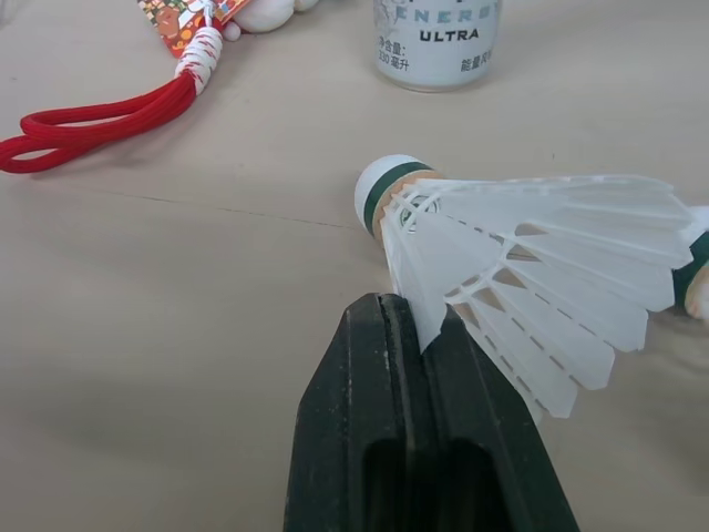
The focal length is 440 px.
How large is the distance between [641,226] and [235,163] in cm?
13.0

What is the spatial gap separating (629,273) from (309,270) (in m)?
0.084

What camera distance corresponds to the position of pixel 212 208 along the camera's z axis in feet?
0.465

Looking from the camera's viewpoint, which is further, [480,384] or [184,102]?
[184,102]

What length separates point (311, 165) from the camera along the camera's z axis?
6.20 inches

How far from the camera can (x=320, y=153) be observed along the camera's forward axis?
0.163 meters

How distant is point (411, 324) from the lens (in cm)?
7.6

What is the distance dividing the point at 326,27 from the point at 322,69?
5.5 cm

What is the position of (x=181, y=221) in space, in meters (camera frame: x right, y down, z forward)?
(-0.056, -0.014, 0.138)

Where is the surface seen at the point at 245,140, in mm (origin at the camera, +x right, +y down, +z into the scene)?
(-43, -49, 169)

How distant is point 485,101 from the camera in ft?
0.608

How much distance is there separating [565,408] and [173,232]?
0.118 meters

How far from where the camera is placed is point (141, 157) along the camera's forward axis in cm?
16.1

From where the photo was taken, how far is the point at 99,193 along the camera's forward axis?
148mm

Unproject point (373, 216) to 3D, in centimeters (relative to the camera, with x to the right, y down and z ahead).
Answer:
(0.5, -1.4, 12.6)

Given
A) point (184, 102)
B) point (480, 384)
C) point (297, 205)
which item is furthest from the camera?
point (184, 102)

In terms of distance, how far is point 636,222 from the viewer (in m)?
0.110

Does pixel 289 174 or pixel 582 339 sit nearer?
pixel 582 339

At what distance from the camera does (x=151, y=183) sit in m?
0.151

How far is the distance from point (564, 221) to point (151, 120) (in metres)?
0.156

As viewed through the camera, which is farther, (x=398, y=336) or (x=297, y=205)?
(x=297, y=205)

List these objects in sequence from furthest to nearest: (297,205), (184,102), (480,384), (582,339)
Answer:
(184,102)
(297,205)
(582,339)
(480,384)

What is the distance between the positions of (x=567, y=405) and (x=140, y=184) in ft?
0.483
